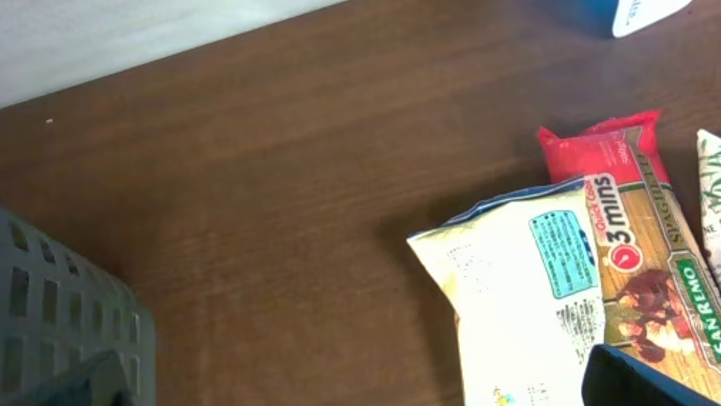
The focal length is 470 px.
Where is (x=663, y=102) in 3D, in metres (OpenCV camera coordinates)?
(0.260, -0.087, 0.398)

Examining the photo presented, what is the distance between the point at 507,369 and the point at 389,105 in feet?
0.83

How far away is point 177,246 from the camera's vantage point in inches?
16.44

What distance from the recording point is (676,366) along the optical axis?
0.29m

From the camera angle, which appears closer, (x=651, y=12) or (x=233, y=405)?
(x=233, y=405)

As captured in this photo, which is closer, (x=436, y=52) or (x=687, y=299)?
(x=687, y=299)

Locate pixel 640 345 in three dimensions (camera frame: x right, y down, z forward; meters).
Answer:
(0.182, 0.093, 0.299)

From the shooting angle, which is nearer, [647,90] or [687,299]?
[687,299]

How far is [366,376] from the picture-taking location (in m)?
0.35

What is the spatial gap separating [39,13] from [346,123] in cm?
31.6

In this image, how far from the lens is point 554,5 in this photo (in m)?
0.46

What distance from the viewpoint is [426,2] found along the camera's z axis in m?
0.48

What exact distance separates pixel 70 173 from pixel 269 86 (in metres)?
0.22

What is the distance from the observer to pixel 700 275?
30.7 centimetres

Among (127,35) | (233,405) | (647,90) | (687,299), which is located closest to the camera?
(687,299)

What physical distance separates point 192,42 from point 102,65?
103mm

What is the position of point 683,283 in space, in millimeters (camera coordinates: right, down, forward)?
(214, 54, 305)

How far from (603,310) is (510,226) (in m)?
0.08

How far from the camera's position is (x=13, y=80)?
19.88 inches

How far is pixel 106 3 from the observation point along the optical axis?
45.0 cm

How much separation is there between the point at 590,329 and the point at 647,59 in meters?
0.26

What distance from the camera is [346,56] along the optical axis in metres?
0.47

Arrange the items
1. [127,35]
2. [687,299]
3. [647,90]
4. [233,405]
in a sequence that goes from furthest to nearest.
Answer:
[127,35]
[647,90]
[233,405]
[687,299]
